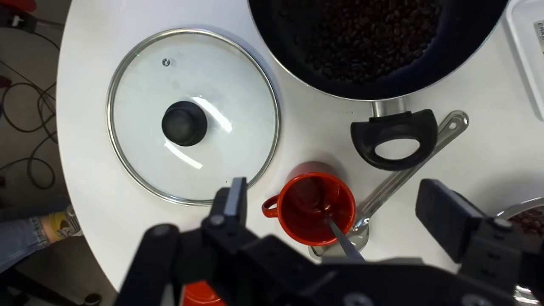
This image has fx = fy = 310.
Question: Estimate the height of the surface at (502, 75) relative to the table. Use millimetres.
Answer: 0 mm.

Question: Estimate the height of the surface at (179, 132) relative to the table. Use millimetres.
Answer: 57 mm.

